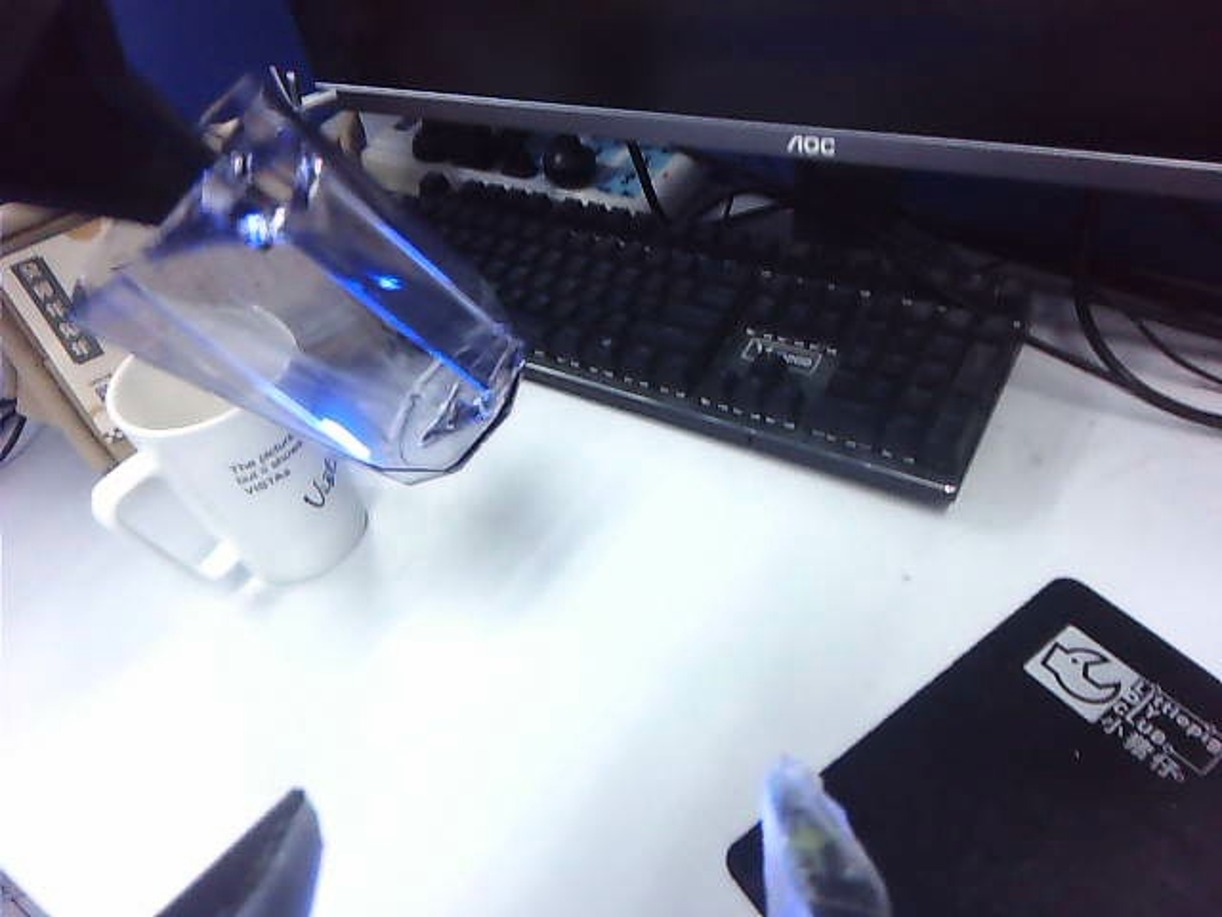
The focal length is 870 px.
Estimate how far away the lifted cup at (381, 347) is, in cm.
21.5
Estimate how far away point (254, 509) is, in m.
0.409
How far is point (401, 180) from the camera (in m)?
0.681
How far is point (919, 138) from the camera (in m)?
0.407
